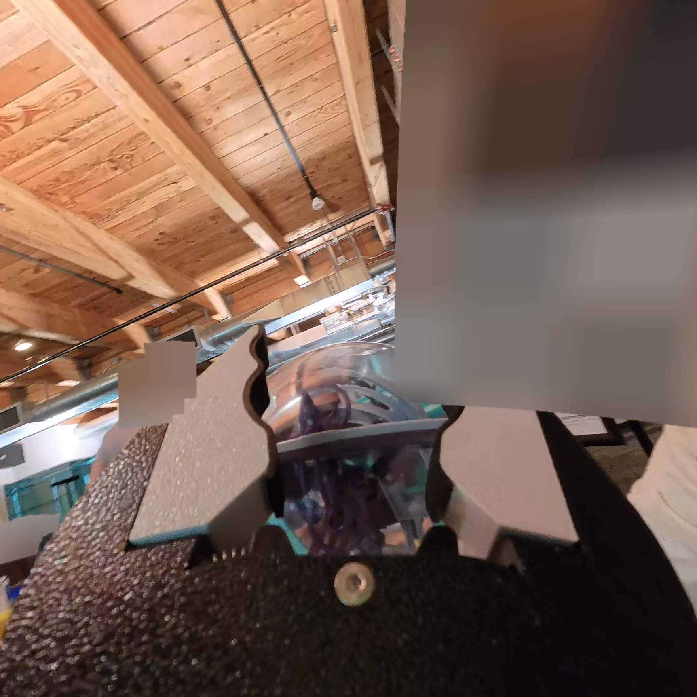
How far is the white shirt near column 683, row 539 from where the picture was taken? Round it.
32 centimeters
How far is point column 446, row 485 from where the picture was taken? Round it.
7 centimeters
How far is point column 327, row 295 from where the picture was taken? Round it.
401 centimeters
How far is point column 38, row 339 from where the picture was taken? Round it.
416 centimeters
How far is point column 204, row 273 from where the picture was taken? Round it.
413 centimeters
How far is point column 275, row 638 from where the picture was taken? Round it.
4 centimeters
